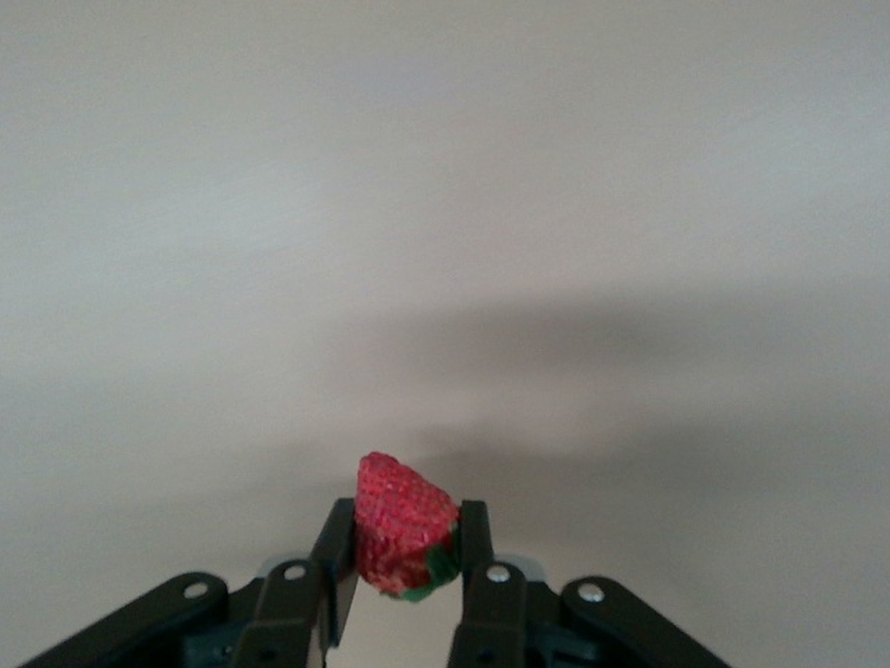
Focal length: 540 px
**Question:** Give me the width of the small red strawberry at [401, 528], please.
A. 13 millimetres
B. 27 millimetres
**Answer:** B

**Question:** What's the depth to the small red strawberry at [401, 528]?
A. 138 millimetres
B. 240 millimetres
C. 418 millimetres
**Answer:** A

